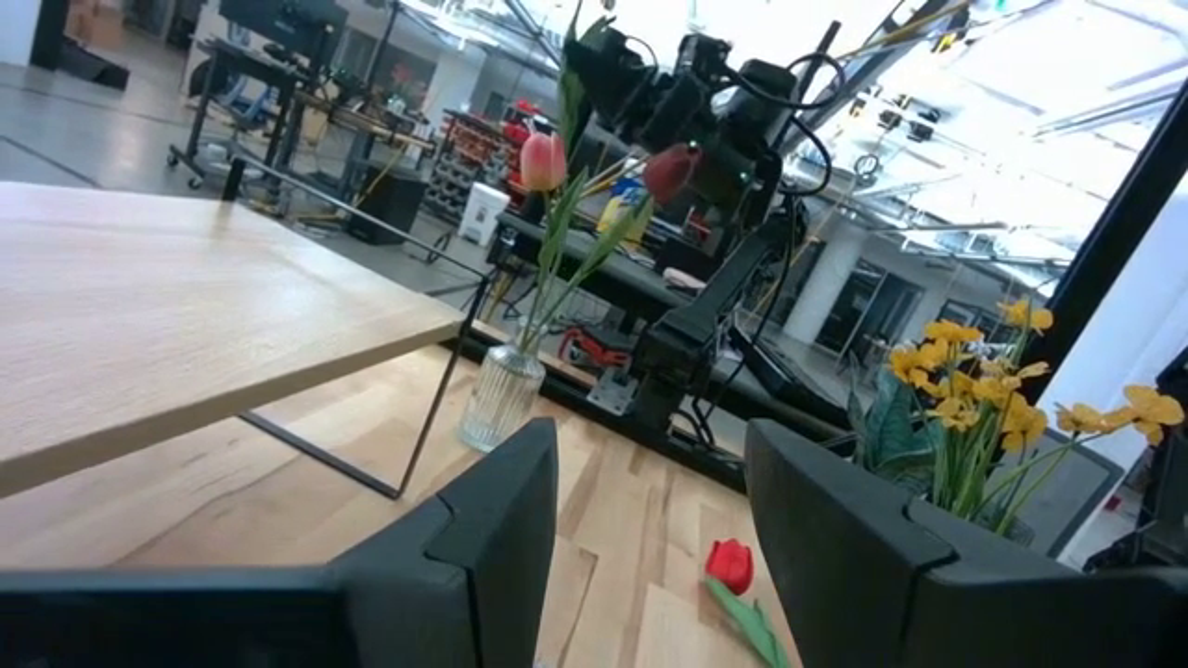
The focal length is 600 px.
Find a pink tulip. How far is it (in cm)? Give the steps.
Location: (541, 160)
Endpoints: (542, 134), (542, 192)
Size in pixels = 192 − 134 = 58 px
True size ≈ 5.4 cm
Distance = focal length × true size / size in pixels = 600 × 5.4 / 58 = 55.9 cm
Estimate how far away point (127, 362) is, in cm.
19.6
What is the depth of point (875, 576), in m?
0.065
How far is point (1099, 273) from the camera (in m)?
0.599
